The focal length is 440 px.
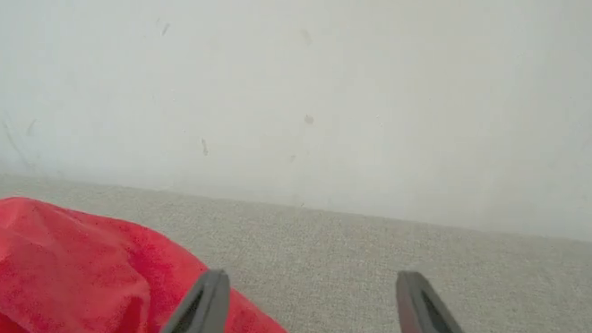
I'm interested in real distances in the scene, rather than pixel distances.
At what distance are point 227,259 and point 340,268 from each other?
0.083 meters

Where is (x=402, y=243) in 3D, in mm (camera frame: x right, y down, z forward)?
(87, 63, 360)

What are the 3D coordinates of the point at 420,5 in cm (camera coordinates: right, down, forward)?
(11.3, -14.5, 42.1)

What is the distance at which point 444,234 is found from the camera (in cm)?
37.6

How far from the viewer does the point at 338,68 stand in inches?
18.20

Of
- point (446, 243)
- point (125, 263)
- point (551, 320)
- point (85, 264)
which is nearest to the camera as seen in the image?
point (85, 264)

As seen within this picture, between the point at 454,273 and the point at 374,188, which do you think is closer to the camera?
the point at 454,273

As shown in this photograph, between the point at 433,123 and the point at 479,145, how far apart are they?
0.055 m

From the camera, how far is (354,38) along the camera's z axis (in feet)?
1.464

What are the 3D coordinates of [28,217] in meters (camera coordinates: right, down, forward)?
(-0.118, 0.022, 0.197)

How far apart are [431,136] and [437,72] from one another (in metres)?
0.067

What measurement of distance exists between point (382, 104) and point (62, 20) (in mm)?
350

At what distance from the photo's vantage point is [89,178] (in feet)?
1.943

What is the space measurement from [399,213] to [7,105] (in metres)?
0.496

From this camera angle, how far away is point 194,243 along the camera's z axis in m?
0.341

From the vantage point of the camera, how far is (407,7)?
42.4cm

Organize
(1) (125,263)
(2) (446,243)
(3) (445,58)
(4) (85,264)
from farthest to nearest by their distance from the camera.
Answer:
(3) (445,58)
(2) (446,243)
(1) (125,263)
(4) (85,264)

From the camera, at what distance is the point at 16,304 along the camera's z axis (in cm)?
15.3

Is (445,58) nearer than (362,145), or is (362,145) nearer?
(445,58)

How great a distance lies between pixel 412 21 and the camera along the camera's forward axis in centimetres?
42.8

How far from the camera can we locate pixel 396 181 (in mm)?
506

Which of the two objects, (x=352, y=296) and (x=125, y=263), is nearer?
(x=125, y=263)

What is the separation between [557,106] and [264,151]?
0.308 m
